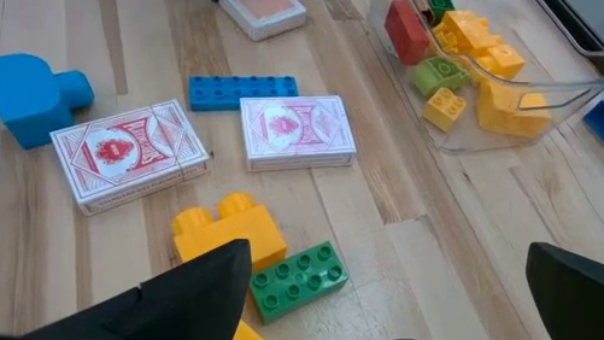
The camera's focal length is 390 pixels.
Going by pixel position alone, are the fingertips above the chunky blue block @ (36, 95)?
no
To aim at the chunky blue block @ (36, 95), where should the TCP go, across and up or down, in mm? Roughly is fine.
left by 239 mm, up by 20 mm
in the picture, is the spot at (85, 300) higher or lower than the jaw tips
lower
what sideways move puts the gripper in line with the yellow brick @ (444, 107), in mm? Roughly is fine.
right by 72 mm
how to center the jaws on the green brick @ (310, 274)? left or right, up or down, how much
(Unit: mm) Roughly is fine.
left by 42 mm, down by 96 mm
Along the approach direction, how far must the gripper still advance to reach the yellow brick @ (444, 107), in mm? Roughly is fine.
about 277 mm
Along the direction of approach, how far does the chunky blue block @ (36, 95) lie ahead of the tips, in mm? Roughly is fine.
about 189 mm
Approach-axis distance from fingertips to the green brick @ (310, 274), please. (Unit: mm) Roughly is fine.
about 140 mm
